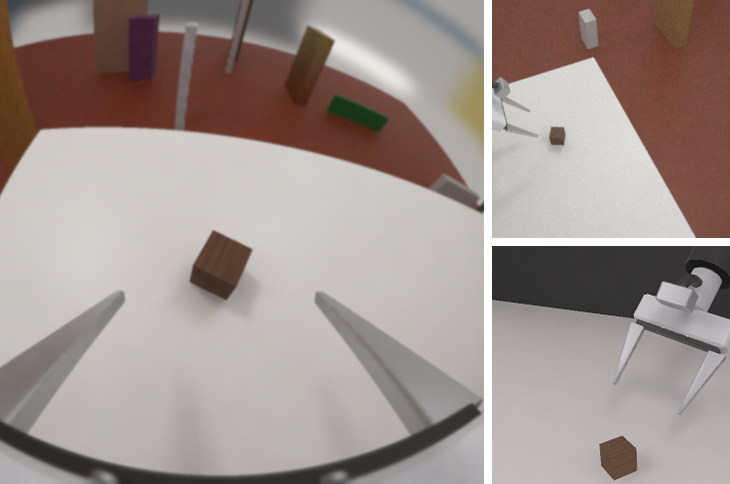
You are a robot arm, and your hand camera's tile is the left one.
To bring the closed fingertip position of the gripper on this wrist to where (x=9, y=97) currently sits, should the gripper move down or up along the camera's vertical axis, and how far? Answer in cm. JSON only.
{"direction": "up", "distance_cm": 74.9}

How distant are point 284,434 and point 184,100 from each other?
1521 millimetres

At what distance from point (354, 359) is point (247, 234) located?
159 mm

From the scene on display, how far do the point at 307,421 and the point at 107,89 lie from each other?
2469 mm

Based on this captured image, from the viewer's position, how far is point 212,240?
18.4 cm

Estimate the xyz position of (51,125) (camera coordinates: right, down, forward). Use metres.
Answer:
(-1.394, -0.883, 1.326)

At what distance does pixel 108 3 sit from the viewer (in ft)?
4.02

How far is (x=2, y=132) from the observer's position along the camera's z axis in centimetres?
82.4

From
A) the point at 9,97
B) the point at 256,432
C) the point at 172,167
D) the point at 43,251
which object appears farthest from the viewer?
the point at 9,97

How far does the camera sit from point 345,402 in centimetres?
17.7

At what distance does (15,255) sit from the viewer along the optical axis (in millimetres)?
160

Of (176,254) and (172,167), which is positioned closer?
(176,254)

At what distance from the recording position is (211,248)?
0.18 meters

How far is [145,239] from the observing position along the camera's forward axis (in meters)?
0.21

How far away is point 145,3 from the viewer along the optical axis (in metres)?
1.33

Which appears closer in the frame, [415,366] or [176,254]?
[415,366]

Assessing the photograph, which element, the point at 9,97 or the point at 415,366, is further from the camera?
the point at 9,97

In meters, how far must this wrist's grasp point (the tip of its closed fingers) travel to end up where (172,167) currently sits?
0.19

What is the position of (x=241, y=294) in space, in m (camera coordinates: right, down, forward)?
(0.000, 0.044, 0.205)

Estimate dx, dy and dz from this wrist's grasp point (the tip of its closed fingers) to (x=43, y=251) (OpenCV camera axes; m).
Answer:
(-0.166, -0.018, 0.058)

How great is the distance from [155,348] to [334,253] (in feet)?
0.65

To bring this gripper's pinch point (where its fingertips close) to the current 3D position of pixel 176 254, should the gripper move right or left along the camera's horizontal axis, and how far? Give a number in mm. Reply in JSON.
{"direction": "left", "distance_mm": 45}

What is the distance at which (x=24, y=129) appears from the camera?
0.87m

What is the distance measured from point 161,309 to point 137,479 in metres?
0.16

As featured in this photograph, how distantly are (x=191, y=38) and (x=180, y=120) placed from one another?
53.8 cm

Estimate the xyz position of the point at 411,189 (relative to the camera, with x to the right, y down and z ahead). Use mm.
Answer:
(323, -98, 389)

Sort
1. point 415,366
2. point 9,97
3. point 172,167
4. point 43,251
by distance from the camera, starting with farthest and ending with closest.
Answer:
1. point 9,97
2. point 172,167
3. point 43,251
4. point 415,366
